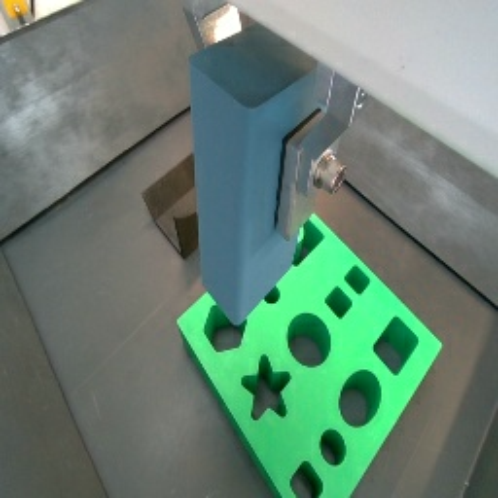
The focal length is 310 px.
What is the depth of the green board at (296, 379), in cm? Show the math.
True span ≈ 23.6 cm
Edges: (235, 425), (402, 303)
Span in the image = √((402 − 235)² + (425 − 303)²) = 207 px
Depth = focal length × true span / span in the image = 310 × 23.6 / 207 = 35.3 cm
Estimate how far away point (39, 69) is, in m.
0.508
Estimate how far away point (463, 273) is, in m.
0.450
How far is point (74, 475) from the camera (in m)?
0.327
